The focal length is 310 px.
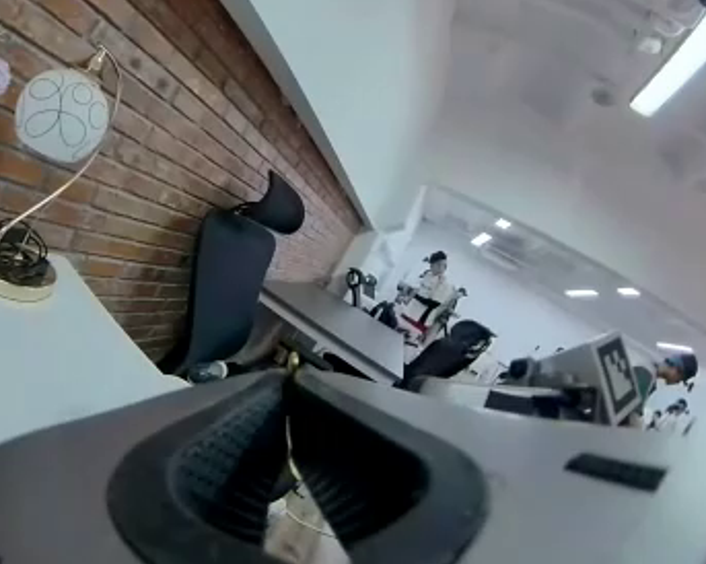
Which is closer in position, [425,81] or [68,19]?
[68,19]

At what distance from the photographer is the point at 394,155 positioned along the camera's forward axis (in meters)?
2.19

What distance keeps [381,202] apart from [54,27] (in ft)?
8.14

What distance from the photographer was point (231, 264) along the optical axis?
37.91 inches

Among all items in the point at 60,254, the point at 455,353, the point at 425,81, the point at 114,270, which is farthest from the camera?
the point at 425,81

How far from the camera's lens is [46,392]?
261mm

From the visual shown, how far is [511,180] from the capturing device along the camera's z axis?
290.0cm

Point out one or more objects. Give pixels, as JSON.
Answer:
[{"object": "thin gold rod", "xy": [291, 457]}]

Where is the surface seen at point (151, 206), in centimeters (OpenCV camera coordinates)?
(-52.7, -18.4, 68.7)

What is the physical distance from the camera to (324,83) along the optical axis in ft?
2.84

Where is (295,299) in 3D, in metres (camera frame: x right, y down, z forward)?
(-0.294, 0.095, 1.604)

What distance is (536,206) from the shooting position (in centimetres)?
287.4

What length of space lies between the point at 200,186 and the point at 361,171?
105.5 centimetres

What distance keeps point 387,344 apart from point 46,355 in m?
1.67

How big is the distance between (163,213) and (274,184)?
0.34m

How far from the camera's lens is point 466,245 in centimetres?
541.5

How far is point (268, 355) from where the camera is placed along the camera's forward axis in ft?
8.16

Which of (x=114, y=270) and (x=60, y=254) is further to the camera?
(x=114, y=270)
